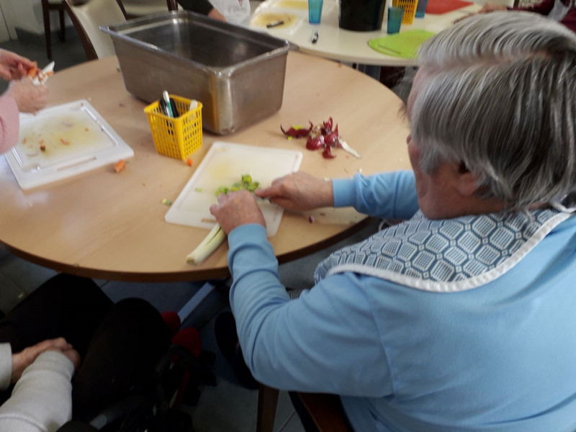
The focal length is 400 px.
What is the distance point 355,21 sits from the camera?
173 cm

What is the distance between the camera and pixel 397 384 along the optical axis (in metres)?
0.51

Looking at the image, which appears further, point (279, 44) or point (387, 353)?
point (279, 44)

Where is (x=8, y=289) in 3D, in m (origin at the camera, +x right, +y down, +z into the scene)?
(-1.09, 0.29, 1.58)

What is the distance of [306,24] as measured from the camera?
72.1 inches

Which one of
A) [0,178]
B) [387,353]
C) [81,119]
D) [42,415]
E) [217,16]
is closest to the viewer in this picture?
[387,353]

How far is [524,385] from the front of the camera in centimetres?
49

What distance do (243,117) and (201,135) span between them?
123 mm

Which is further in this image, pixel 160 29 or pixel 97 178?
pixel 160 29

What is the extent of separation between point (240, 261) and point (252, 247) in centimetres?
4

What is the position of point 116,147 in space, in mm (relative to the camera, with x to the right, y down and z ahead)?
(-417, -167, 981)

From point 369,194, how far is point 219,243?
13.1 inches

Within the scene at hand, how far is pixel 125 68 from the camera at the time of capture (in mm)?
1145

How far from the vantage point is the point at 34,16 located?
3.67m

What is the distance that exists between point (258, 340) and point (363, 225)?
0.37 m

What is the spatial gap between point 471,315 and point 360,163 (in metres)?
0.60

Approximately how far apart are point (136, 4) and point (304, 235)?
289cm

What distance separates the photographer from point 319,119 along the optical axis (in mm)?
1169

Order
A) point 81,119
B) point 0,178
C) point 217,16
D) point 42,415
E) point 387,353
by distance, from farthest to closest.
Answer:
point 217,16 > point 81,119 > point 0,178 > point 42,415 > point 387,353

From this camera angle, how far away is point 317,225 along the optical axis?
33.0 inches

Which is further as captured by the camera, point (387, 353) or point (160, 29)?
point (160, 29)

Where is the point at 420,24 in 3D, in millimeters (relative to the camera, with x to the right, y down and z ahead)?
(607, -881, 1856)

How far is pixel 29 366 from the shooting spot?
76cm
